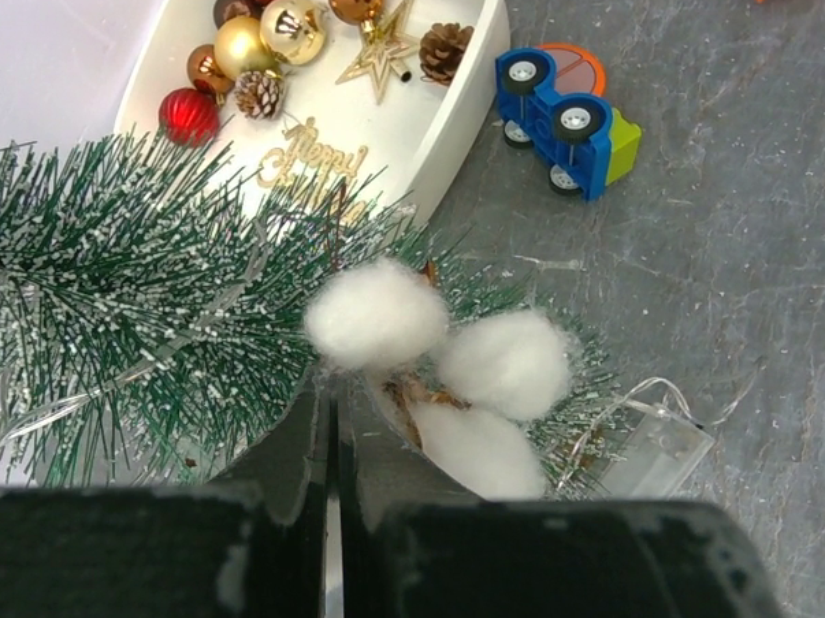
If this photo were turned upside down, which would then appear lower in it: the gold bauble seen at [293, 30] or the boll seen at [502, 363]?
the gold bauble
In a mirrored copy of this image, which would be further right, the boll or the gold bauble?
the gold bauble
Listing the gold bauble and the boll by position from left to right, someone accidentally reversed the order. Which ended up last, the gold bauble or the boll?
the gold bauble
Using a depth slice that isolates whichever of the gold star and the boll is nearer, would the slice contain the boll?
yes
